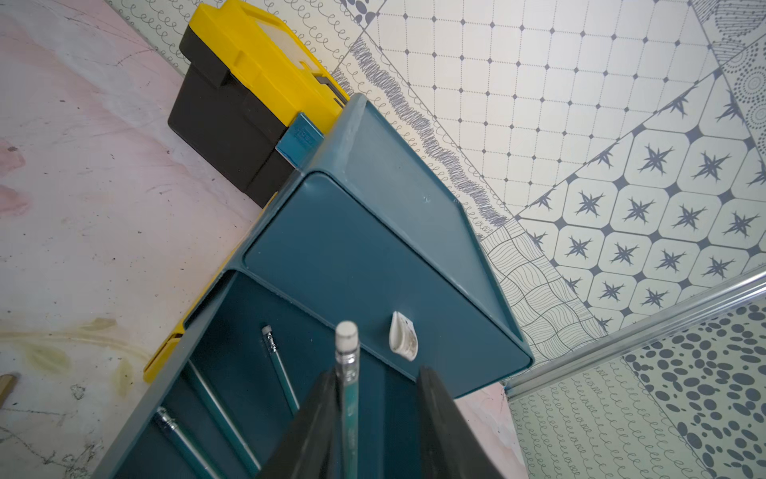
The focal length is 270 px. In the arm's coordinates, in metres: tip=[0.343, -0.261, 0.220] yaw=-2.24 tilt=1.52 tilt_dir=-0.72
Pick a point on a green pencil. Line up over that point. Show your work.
Green pencil: at (348, 398)
Where the gripper would land: below the picture
Gap right in the picture ≈ -0.013 m
Gap up in the picture ≈ -0.010 m (measured in the arm's xy plane; from this camera angle, the point appears above the landing spot)
Picture right, in the arm's axes = (cos(yaw), sin(yaw)) = (cos(-2.24), sin(-2.24)) = (-0.620, -0.784)
Picture up, in the arm's axes = (-sin(yaw), cos(yaw)) = (0.784, -0.620)
Move = gap right * picture right + gap up * picture up = -0.013 * (-0.620, -0.784) + (-0.010) * (0.784, -0.620) = (0.000, 0.016) m
New position = tip + move = (0.343, -0.261) + (0.000, 0.016) = (0.343, -0.245) m
Length of the move = sqrt(0.000^2 + 0.016^2) = 0.016 m
Lined up before the move (within 0.02 m)? 0.016 < 0.02, so yes
